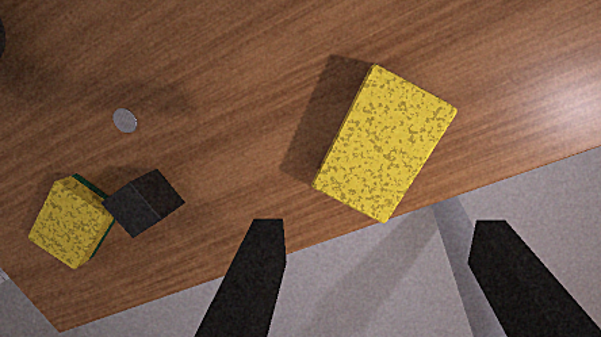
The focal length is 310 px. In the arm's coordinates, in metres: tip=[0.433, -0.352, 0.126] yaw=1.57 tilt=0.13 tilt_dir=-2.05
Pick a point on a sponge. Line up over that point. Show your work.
Sponge: at (382, 144)
Going straight down, the gripper lands at: (381, 139)
Error right in the picture ~ 0.001 m
Error up in the picture ~ -0.003 m
Picture right, in the arm's axes = (cos(yaw), sin(yaw)) = (cos(1.57), sin(1.57)) = (0.001, 1.000)
Picture up, in the arm's axes = (-sin(yaw), cos(yaw)) = (-1.000, 0.001)
Move = error right * picture right + error up * picture up = 0.001 * (0.001, 1.000) + (-0.003) * (-1.000, 0.001) = (0.003, 0.001) m
Goal = tip + move = (0.433, -0.352) + (0.003, 0.001) = (0.436, -0.351) m
Length of the move = sqrt(0.003**2 + 0.001**2) = 0.003 m
Lined up already (within 0.02 m)? 0.003 < 0.02, so yes
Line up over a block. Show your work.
Block: at (142, 202)
Going straight down, the gripper lands at: (381, 139)
Error right in the picture ~ -0.206 m
Error up in the picture ~ -0.064 m
Picture right, in the arm's axes = (cos(yaw), sin(yaw)) = (cos(1.57), sin(1.57)) = (0.001, 1.000)
Picture up, in the arm's axes = (-sin(yaw), cos(yaw)) = (-1.000, 0.001)
Move = error right * picture right + error up * picture up = -0.206 * (0.001, 1.000) + (-0.064) * (-1.000, 0.001) = (0.064, -0.206) m
Goal = tip + move = (0.433, -0.352) + (0.064, -0.206) = (0.497, -0.558) m
Length of the move = sqrt(0.064**2 + (-0.206)**2) = 0.216 m
Lined up already (within 0.02 m)? 0.216 >= 0.02, so no
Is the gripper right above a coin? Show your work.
Coin: at (125, 121)
Going straight down, the gripper lands at: (381, 139)
Error right in the picture ~ -0.236 m
Error up in the picture ~ 0.001 m
Picture right, in the arm's axes = (cos(yaw), sin(yaw)) = (cos(1.57), sin(1.57)) = (0.001, 1.000)
Picture up, in the arm's axes = (-sin(yaw), cos(yaw)) = (-1.000, 0.001)
Move = error right * picture right + error up * picture up = -0.236 * (0.001, 1.000) + 0.001 * (-1.000, 0.001) = (-0.001, -0.236) m
Goal = tip + move = (0.433, -0.352) + (-0.001, -0.236) = (0.432, -0.588) m
Length of the move = sqrt((-0.001)**2 + (-0.236)**2) = 0.236 m
Lined up (within 0.02 m)? 0.236 >= 0.02, so no
